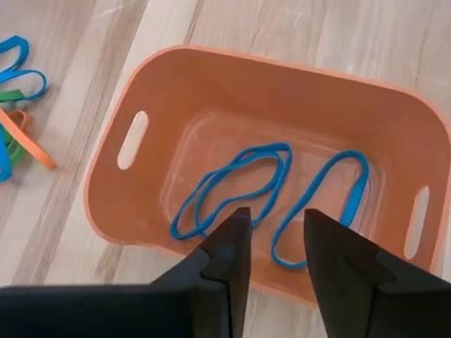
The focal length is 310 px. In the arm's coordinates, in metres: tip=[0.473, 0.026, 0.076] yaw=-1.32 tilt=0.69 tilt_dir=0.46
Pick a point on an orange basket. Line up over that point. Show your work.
Orange basket: at (226, 102)
Going straight down, the gripper lands at: (289, 240)
Error right in the image ≈ -0.035 m
Error up in the image ≈ 0.082 m
Image right, in the arm's axes = (cos(yaw), sin(yaw)) = (cos(-1.32), sin(-1.32)) = (0.248, -0.969)
Image up, in the arm's axes = (-sin(yaw), cos(yaw)) = (0.969, 0.248)
Move = error right × image right + error up × image up = -0.035 × (0.248, -0.969) + 0.082 × (0.969, 0.248) = (0.071, 0.054) m
Goal = tip + move = (0.473, 0.026) + (0.071, 0.054) = (0.544, 0.080) m
Length of the move = √(0.071² + 0.054²) = 0.089 m
Lined up already (within 0.02 m)? 0.089 ≥ 0.02, so no
